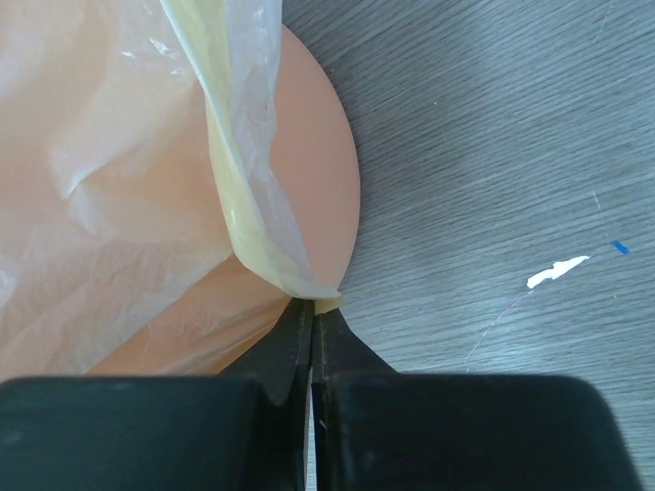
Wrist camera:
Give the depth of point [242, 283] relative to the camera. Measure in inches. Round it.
8

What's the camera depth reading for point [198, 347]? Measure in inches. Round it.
8

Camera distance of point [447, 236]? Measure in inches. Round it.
9

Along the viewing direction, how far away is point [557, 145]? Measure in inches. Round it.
8

